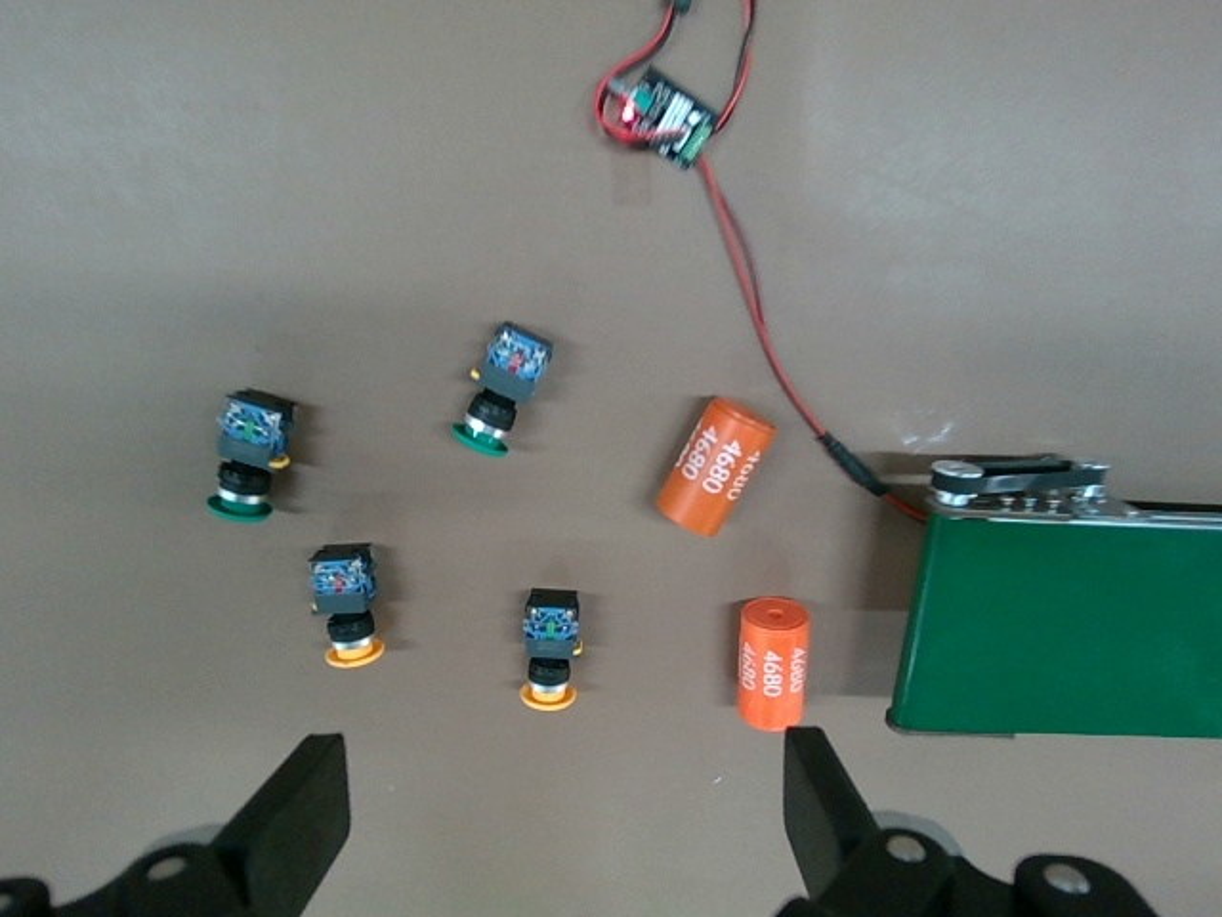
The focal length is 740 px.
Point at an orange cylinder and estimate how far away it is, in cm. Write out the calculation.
Pixel: (732, 438)
Opposite edges: (682, 524), (747, 409)
Size in the image = sqrt((747 - 682)^2 + (524 - 409)^2) = 132 px
Physical size: about 8.1 cm
Distance = focal length * physical size / size in the image = 740 * 8.1 / 132 = 45.4 cm
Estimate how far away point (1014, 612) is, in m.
0.455
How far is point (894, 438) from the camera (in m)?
0.491
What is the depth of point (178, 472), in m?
0.484
